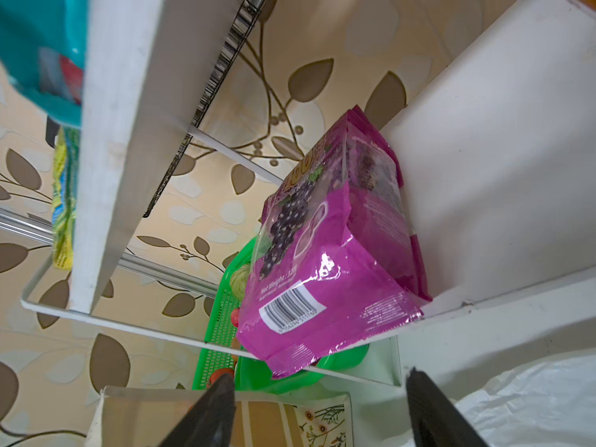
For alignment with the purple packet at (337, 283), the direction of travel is right.
